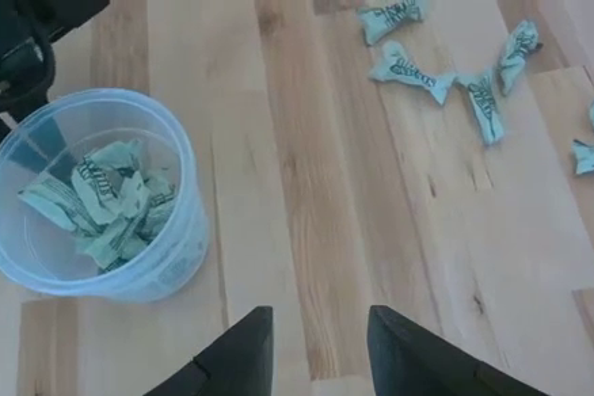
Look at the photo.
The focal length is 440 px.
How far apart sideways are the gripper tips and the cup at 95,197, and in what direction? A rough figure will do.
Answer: Left by 11 centimetres.
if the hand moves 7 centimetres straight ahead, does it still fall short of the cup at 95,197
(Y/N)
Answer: Y.
